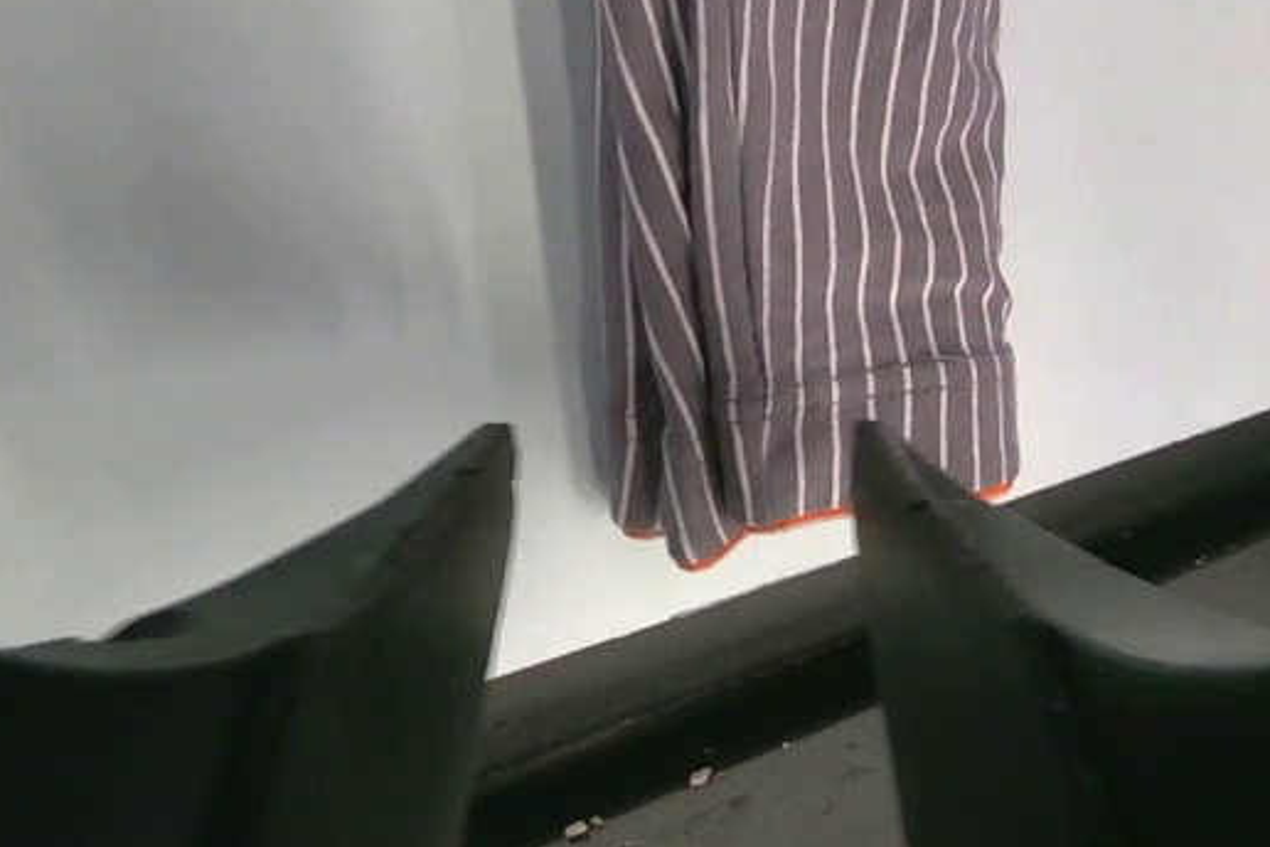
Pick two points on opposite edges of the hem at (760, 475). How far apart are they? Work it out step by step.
Actual size ≈ 8.1 cm
Edges: (612, 508), (1014, 419)
Apparent size = √((1014 − 612)² + (508 − 419)²) = 412 px
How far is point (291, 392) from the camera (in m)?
0.158
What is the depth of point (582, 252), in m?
0.175
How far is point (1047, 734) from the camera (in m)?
0.071
